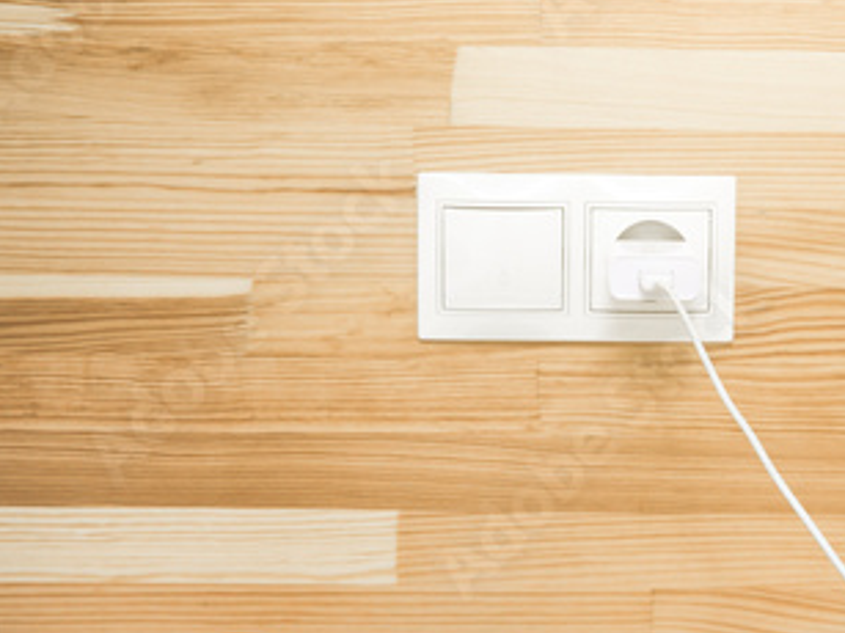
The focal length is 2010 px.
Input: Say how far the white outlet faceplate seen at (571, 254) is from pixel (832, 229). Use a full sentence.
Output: The vector from the white outlet faceplate seen at (571, 254) to pixel (832, 229) has a length of 12.6 cm.
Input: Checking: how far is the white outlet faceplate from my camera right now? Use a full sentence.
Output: The camera sees the white outlet faceplate at a depth of 95.0 cm.
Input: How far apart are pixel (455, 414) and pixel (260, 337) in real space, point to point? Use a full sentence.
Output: A straight line from pixel (455, 414) to pixel (260, 337) would be 9.9 cm long.
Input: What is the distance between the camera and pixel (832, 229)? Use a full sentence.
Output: From the viewpoint of this photo, pixel (832, 229) is 95.9 cm away.
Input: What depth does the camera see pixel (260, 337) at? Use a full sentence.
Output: Pixel (260, 337) lies at roughly 95.0 cm from the camera.
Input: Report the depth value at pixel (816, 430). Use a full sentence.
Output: The camera sees pixel (816, 430) at a depth of 96.6 cm.
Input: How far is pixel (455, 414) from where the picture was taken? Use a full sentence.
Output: From where the picture was taken, pixel (455, 414) is about 95.8 cm away.
